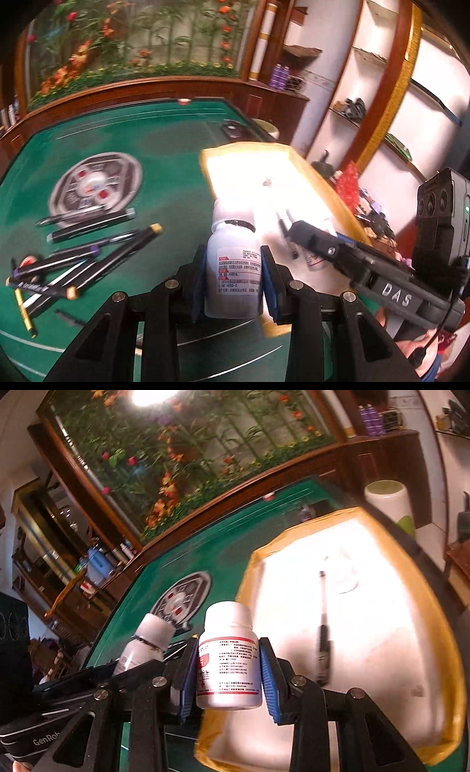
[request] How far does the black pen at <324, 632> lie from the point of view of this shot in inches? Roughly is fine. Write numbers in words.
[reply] Seven inches
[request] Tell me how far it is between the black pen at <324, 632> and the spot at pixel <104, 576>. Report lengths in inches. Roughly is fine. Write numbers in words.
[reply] Eighty-two inches
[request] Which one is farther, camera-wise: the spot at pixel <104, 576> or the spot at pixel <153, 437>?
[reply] The spot at pixel <104, 576>
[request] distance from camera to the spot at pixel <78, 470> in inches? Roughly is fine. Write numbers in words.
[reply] Forty-five inches
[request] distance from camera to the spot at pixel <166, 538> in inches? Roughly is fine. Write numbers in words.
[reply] Fifty-eight inches
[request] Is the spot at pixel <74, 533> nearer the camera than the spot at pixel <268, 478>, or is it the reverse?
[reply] The spot at pixel <268, 478>
